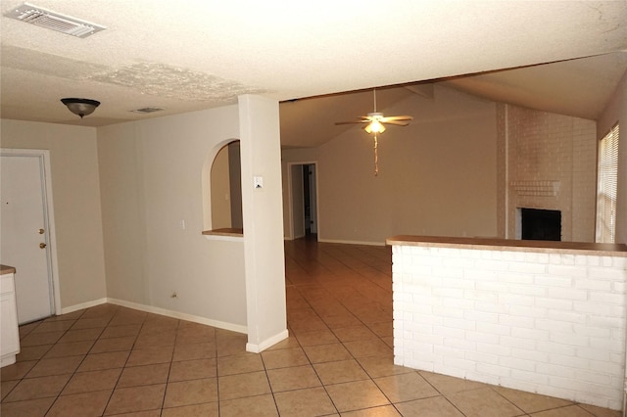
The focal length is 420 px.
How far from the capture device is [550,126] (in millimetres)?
6070

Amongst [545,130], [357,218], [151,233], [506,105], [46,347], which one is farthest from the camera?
[357,218]

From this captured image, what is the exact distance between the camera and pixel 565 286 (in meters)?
2.77

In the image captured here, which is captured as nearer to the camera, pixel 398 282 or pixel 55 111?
pixel 398 282

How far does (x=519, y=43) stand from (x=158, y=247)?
13.6 feet

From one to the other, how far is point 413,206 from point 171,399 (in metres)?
6.90

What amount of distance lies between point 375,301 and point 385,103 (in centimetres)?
505

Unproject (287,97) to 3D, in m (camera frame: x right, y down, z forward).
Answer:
(-0.24, -1.02, 3.83)

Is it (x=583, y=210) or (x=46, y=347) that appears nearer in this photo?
(x=46, y=347)

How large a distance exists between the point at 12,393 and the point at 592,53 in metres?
4.73

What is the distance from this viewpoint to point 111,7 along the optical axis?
1754mm

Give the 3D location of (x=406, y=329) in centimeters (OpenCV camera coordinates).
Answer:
(75, 98, 340)

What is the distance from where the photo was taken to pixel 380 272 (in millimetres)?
6836

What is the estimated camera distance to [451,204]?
8500mm

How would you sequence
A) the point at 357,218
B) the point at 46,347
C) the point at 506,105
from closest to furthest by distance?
the point at 46,347
the point at 506,105
the point at 357,218

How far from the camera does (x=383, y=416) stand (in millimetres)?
2707

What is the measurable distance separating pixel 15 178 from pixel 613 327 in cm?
584

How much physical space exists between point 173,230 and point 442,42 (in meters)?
3.54

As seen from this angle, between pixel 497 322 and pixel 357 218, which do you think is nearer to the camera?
pixel 497 322

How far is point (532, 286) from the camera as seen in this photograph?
2881mm

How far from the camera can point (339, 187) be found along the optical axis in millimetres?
9953

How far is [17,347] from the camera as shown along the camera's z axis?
3701 millimetres

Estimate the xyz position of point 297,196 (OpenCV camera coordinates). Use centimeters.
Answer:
(-43, -32, 1105)
